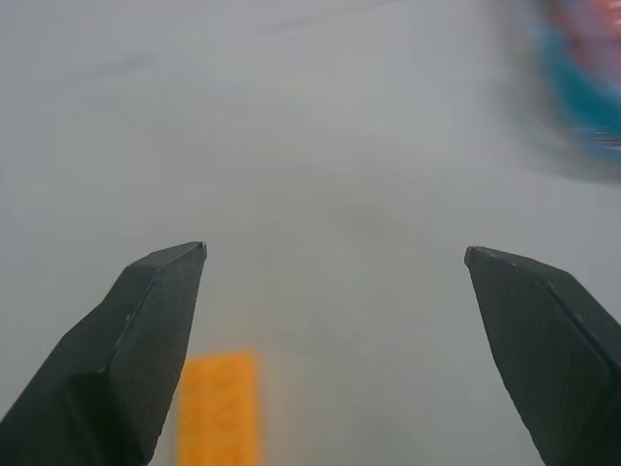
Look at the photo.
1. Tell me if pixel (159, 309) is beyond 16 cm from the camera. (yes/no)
No.
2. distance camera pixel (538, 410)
6.8 cm.
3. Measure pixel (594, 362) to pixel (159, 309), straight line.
7.1 cm.
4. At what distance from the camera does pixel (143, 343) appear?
6.4 cm.
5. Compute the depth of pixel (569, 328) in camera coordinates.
6.3 cm.
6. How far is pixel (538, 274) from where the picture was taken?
7.1 cm.
